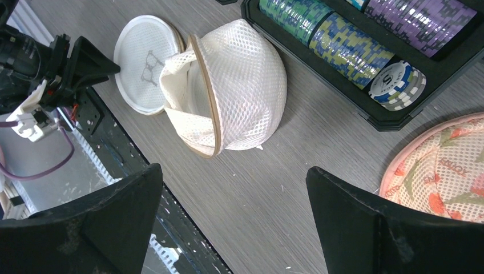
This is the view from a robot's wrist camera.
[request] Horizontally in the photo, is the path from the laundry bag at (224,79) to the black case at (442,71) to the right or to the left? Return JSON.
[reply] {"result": "right"}
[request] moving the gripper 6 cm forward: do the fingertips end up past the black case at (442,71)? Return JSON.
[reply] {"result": false}
